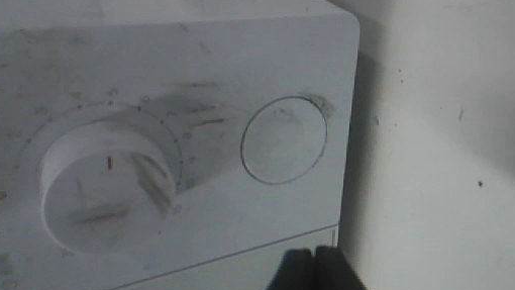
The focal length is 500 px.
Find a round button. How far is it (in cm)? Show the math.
Position in the image: (285, 135)
Edges: (243, 161), (324, 120)
Apparent span = √((324 − 243)² + (161 − 120)²) = 91 px
Real span ≈ 3.5 cm
Depth = focal length × real span ÷ apparent span = 500 × 3.5 ÷ 91 = 19.2 cm
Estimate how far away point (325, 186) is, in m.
0.209
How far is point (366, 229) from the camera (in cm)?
24.1
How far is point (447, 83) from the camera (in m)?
0.177
